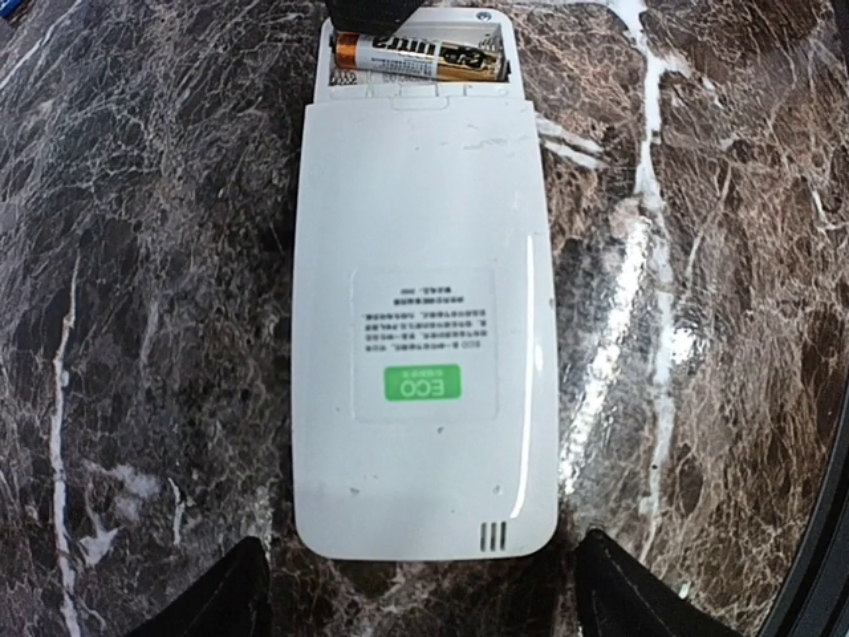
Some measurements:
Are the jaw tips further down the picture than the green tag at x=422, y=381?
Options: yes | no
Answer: yes
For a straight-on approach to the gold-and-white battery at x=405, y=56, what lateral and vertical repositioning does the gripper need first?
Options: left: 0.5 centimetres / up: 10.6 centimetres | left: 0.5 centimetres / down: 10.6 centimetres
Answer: left: 0.5 centimetres / up: 10.6 centimetres
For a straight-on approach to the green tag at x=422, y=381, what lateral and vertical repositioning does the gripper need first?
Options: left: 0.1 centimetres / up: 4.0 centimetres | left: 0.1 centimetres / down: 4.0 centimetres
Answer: left: 0.1 centimetres / up: 4.0 centimetres
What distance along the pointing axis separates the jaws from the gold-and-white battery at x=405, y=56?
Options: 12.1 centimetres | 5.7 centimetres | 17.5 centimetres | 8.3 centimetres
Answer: 5.7 centimetres
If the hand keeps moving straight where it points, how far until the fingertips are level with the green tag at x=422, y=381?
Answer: 1.3 centimetres
